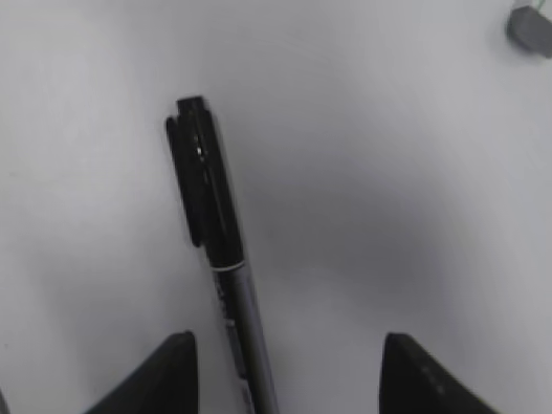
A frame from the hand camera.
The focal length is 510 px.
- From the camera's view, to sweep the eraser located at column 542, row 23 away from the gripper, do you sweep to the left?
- No
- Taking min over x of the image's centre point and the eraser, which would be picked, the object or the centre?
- The centre
